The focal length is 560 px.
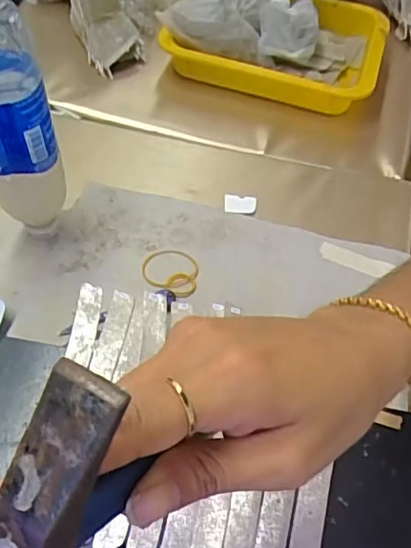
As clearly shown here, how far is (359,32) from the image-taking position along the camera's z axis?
0.78 meters

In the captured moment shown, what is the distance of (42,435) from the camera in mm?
136

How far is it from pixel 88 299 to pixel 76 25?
43.4cm

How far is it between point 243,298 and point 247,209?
0.11 meters

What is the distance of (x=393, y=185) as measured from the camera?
0.61 metres

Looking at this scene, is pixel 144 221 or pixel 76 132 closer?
pixel 144 221

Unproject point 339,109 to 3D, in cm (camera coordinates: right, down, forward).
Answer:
(15.4, -18.7, 67.4)

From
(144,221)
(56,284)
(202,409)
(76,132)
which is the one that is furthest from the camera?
(76,132)

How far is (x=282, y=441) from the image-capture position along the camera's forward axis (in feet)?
0.61

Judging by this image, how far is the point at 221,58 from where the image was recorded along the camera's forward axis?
2.183ft

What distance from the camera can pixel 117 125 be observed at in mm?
649

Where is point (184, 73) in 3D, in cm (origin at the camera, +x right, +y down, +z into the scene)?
(-2.5, -23.5, 69.1)

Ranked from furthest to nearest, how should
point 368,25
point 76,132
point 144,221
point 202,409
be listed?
1. point 368,25
2. point 76,132
3. point 144,221
4. point 202,409

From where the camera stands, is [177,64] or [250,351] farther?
[177,64]

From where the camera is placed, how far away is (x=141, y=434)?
0.16m

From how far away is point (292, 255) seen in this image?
534mm

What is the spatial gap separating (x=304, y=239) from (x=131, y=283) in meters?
0.17

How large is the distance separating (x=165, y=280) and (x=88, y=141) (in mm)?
215

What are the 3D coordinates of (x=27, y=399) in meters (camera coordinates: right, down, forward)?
(-0.122, 0.086, 0.373)

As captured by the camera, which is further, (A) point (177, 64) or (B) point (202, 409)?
(A) point (177, 64)

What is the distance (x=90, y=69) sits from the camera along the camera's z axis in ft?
2.28

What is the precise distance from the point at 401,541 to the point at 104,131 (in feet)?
1.64

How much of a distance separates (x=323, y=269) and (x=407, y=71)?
0.38 meters
